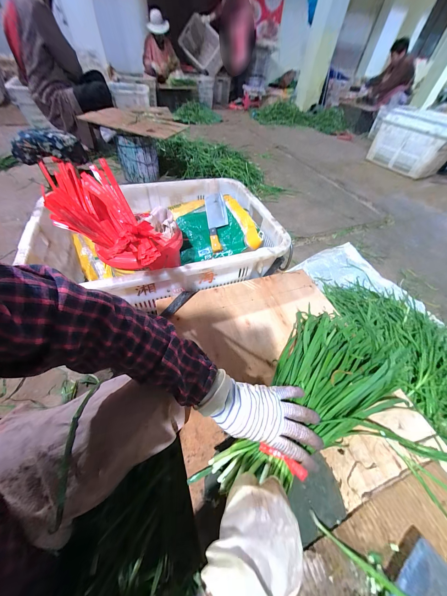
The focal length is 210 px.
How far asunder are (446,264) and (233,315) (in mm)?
1242

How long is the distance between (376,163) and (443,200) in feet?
2.115

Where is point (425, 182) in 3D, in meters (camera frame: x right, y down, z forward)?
(1.624, -0.932, 1.651)

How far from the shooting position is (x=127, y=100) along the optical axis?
1.707m

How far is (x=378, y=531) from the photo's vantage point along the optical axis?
0.978 ft

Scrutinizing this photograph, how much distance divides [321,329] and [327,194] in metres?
1.400

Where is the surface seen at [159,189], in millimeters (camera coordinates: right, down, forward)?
(-229, -389, 739)

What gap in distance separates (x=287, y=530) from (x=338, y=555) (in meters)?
0.160

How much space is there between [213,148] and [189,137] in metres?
0.191

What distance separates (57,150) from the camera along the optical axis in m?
1.134

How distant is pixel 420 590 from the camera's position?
255 millimetres

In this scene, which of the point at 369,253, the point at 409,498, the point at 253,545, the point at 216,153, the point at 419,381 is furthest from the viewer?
the point at 216,153

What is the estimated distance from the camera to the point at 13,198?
1.194m

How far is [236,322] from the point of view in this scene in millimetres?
513

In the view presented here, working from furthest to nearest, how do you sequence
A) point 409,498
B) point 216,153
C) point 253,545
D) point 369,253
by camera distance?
point 216,153, point 369,253, point 409,498, point 253,545

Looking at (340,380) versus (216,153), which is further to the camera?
(216,153)

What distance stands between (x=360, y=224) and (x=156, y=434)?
4.900 feet

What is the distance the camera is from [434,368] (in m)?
0.549

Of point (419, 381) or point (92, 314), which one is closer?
point (92, 314)

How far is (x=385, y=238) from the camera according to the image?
1181 mm

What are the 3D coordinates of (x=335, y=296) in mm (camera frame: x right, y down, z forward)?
(463, -8, 845)

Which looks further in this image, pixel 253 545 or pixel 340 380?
pixel 340 380

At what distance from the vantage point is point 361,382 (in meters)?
0.379
